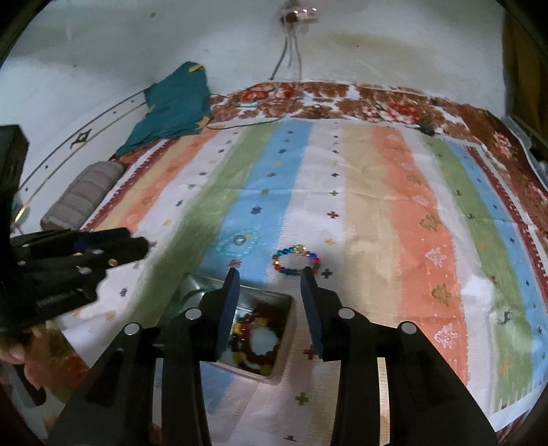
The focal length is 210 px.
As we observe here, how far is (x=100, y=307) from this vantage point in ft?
0.893

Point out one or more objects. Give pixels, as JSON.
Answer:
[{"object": "metal box", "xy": [283, 356]}, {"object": "multicoloured bead bracelet", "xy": [297, 263]}, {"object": "red bead bracelet", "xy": [263, 347]}]

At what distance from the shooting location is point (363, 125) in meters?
0.620

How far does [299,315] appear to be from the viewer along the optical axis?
0.830 feet

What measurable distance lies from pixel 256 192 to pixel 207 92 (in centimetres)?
88.8

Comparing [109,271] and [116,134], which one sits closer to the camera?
[109,271]

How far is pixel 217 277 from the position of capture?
313 millimetres

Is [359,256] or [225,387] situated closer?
[225,387]

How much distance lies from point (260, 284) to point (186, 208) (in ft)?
0.823

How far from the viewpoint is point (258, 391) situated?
18.1 cm

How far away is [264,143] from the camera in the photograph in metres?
0.589

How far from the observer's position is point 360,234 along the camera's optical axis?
0.324m

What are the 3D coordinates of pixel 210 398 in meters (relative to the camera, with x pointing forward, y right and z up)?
(0.168, -0.070, -0.194)

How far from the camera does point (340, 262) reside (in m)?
0.297

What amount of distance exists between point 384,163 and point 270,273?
385 mm

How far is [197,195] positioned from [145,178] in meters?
0.282

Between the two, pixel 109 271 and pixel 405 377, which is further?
pixel 109 271

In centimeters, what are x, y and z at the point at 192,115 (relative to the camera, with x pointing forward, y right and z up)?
(80.6, -36.0, 48.8)
